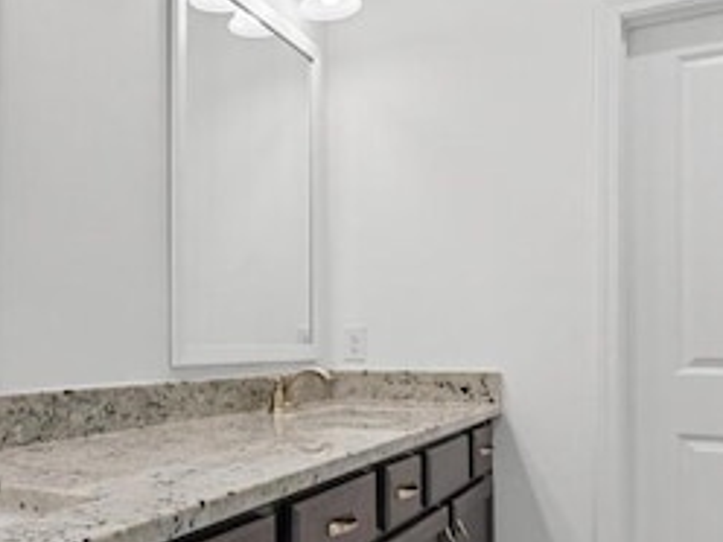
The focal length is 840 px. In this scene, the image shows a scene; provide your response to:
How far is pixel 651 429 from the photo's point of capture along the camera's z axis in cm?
258

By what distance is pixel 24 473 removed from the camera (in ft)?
3.73

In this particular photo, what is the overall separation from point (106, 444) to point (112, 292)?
0.37 m

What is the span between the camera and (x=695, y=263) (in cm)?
257

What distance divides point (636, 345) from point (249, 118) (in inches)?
49.5

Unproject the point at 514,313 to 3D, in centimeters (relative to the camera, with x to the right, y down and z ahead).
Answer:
(42, 14, 264)

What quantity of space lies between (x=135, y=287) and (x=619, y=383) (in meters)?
1.40

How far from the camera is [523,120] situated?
8.82 feet

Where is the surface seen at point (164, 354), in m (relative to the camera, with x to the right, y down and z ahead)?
(-0.46, 0.19, 1.89)

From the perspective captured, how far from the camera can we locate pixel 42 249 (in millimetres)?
1533

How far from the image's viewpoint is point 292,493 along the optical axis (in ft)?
3.93

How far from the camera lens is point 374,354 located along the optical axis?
278 cm

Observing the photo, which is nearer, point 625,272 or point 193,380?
point 193,380

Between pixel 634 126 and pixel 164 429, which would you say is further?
pixel 634 126

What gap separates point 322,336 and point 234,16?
102 cm

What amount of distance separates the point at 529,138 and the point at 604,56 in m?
0.28

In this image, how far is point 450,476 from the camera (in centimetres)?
207

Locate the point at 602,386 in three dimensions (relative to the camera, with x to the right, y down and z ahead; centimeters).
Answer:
(62, 33, 251)

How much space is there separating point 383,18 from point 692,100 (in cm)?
92

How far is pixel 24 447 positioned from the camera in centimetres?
138

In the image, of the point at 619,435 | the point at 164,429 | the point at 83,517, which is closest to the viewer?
the point at 83,517

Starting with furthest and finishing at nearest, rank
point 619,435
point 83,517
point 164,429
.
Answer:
point 619,435, point 164,429, point 83,517
